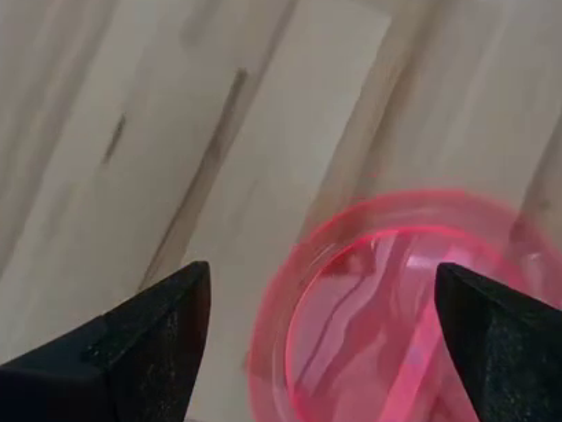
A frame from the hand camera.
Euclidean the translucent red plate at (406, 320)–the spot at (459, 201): 6.1cm
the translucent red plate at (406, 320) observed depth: 20.4cm
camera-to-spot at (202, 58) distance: 19.3cm
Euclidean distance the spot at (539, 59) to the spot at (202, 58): 15.6cm
